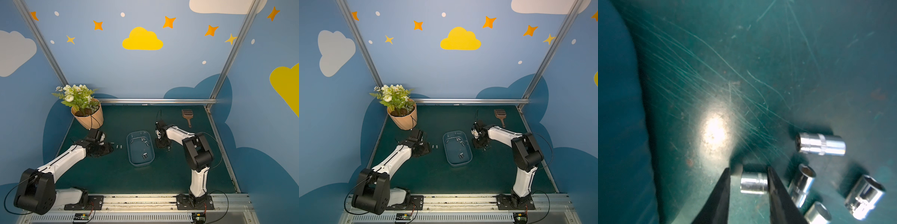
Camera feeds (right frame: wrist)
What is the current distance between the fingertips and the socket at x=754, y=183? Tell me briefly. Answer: The socket at x=754, y=183 is located 0.9 centimetres from the end effector's fingertips.
